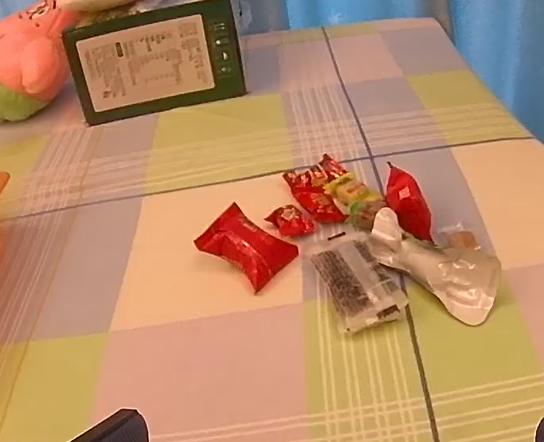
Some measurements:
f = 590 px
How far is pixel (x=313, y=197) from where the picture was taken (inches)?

The camera is 19.4 in from pixel (x=313, y=197).

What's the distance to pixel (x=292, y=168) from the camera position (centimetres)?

56.4 cm.

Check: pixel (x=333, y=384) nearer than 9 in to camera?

No

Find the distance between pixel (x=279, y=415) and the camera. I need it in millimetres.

It's roughly 350 mm from the lens.

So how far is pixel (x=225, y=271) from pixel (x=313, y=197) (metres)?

Best guess: 0.095 m.

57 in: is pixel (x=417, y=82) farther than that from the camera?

No

